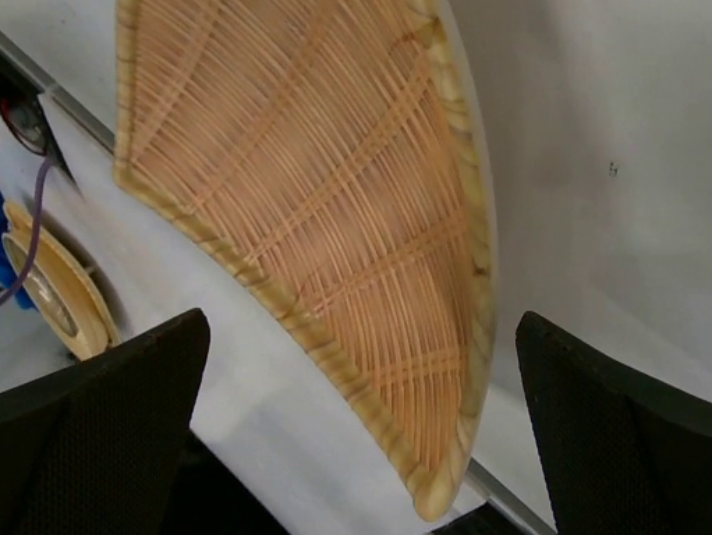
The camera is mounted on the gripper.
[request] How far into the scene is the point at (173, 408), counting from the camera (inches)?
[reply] around 5.0 in
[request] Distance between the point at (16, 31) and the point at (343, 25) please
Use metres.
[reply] around 0.339 m
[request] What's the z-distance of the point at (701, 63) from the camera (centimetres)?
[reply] around 11.2 cm
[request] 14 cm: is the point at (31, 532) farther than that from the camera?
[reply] no
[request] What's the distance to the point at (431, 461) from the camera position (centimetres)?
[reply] around 18.4 cm
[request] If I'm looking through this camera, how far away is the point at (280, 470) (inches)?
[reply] around 24.0 in
